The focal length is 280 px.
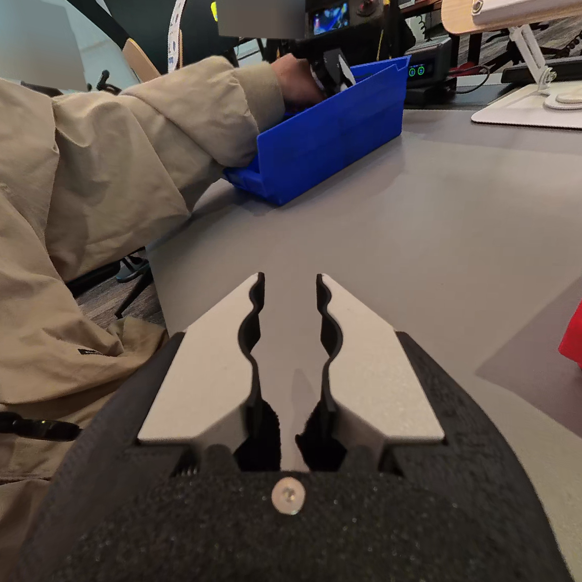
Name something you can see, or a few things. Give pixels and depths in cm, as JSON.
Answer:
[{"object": "grey table", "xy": [464, 241], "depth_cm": 26.0}]

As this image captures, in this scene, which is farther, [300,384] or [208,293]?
[208,293]

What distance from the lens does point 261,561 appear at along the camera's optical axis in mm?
40

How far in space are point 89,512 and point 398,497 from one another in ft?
0.183

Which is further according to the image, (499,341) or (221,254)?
(221,254)

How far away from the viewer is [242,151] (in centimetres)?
43.3

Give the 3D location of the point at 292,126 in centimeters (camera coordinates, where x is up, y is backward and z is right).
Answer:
(21.4, -37.3, 0.1)

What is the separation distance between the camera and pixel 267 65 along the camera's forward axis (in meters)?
0.422

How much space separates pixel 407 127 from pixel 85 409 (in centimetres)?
62.9

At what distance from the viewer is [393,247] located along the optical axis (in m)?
0.285

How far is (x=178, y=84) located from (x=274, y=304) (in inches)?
12.84

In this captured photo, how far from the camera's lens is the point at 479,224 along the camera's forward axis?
0.271 m

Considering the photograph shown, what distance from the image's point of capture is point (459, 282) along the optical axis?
22.8cm

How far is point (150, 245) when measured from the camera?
480mm

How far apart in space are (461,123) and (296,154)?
0.920ft

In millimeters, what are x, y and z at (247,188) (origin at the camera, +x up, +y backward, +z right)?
(162, -454, -70)

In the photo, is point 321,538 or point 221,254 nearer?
point 321,538

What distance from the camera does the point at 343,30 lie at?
365mm
